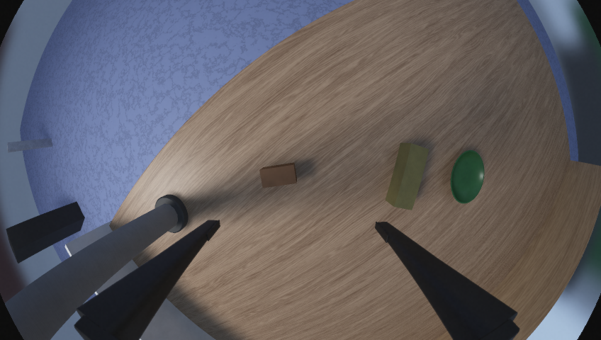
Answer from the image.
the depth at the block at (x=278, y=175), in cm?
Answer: 35.0
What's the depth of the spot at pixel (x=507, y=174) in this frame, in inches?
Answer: 15.1
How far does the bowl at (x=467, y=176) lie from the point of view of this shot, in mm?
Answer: 382
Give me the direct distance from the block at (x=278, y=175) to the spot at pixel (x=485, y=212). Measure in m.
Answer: 0.585
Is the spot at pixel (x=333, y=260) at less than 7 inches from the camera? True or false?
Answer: False
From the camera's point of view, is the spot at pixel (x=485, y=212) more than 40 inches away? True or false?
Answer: False
